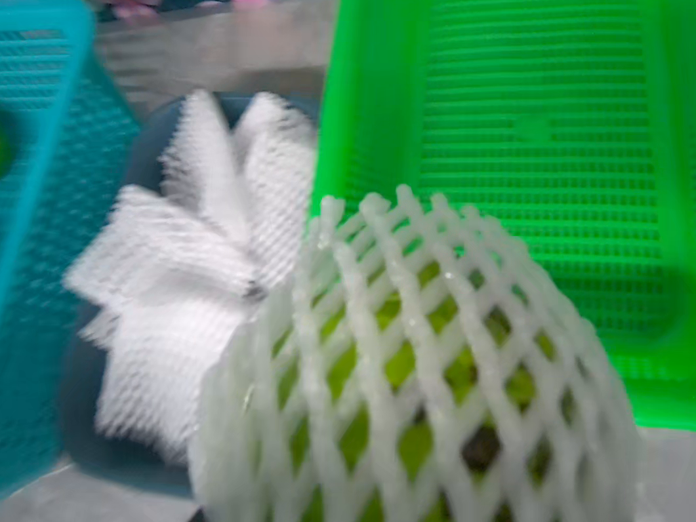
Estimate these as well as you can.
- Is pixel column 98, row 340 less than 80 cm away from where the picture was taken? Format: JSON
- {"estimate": true}
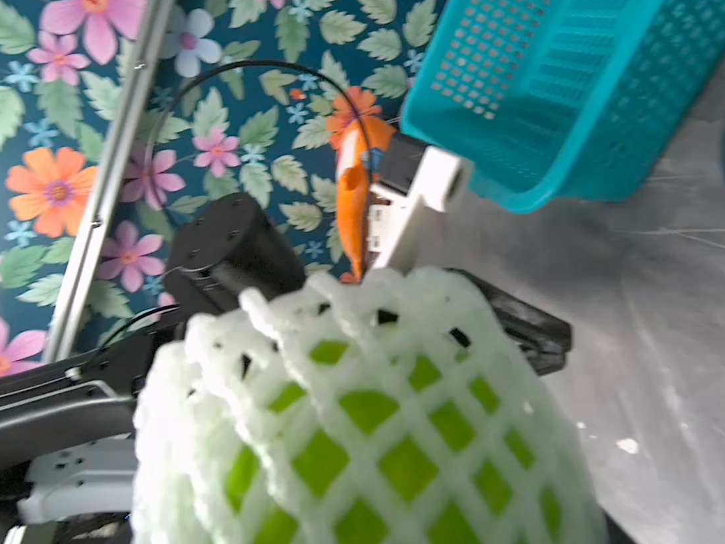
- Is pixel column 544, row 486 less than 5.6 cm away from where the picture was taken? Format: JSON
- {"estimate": false}
